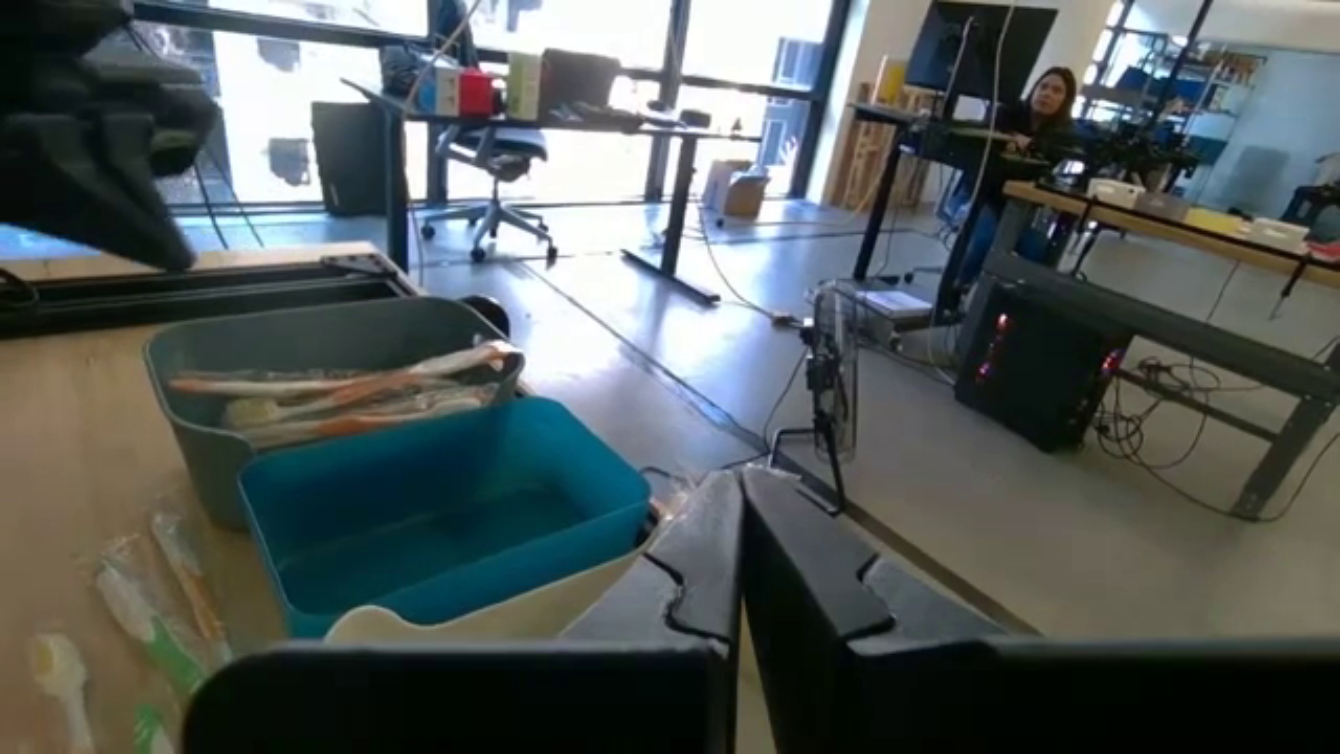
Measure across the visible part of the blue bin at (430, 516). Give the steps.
Real size ~ 20.6 cm
Opposite edges: (263, 556), (640, 477)
Size in the image = sqrt((640 - 263)**2 + (556 - 477)**2) = 385 px
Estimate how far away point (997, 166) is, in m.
2.778
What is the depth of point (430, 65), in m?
2.043
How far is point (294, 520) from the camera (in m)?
0.366
